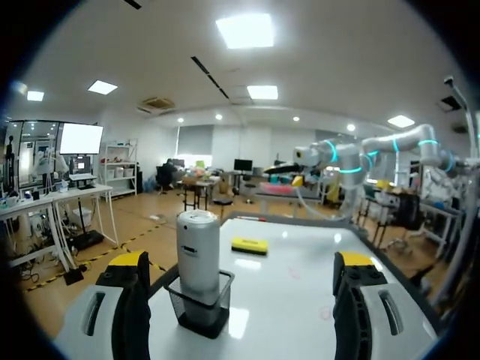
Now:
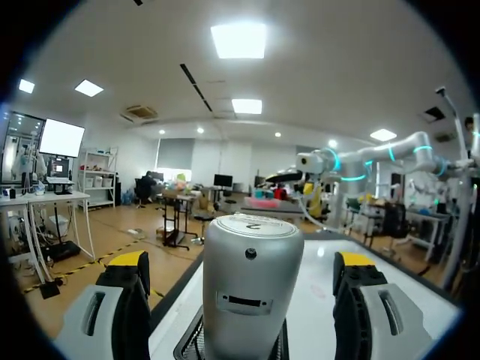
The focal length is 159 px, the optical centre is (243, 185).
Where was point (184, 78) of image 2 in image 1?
[197, 69]
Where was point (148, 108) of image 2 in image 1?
[165, 99]
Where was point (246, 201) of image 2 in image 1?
[261, 186]
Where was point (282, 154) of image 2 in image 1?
[301, 138]
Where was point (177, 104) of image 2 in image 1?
[193, 94]
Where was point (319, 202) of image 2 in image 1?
[336, 187]
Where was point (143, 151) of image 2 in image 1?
[163, 140]
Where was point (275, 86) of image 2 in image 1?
[288, 72]
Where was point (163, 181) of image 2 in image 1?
[184, 167]
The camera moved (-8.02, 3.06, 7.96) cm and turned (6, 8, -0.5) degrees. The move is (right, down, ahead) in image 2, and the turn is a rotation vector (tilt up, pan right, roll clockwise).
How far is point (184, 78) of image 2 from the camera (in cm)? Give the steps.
In image 1: (197, 69)
Lens distortion: too large to triangulate
Estimated depth: about 206.5 cm
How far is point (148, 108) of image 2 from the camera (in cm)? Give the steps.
In image 1: (165, 99)
Lens distortion: too large to triangulate
Estimated depth: about 302.0 cm
